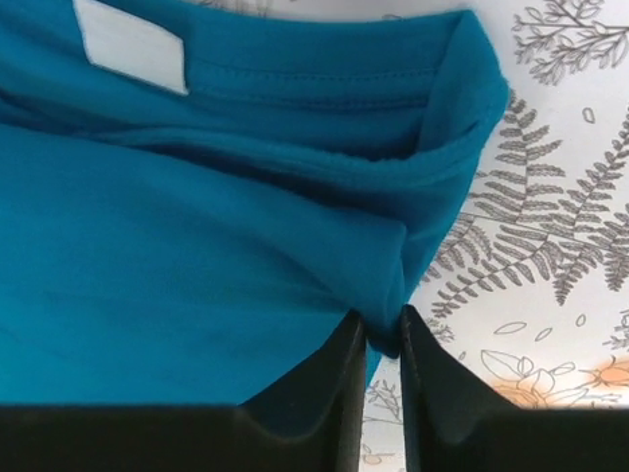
(1) Are my jaws positioned on the right of the white neck label? Reply YES or NO.
Solution: YES
(2) In the displayed image, does the white neck label lie down or up relative to the teal-blue t-shirt at x=164, y=248?
Solution: Up
(3) Tell me if the teal-blue t-shirt at x=164, y=248 is on the right or left side of the gripper as shown in the photo.
Solution: Left
